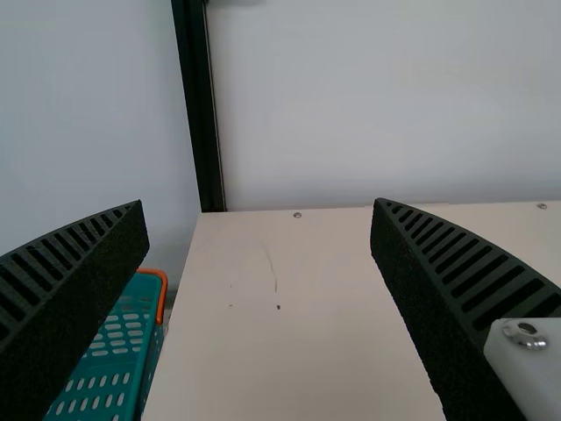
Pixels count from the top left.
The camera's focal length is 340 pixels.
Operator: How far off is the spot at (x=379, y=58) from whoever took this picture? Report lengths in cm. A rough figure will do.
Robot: Maybe 53 cm.
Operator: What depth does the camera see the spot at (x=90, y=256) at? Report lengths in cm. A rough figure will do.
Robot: Depth: 10 cm.
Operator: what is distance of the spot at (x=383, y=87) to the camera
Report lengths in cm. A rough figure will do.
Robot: Looks like 56 cm.
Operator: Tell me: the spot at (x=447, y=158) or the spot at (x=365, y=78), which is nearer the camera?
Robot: the spot at (x=365, y=78)
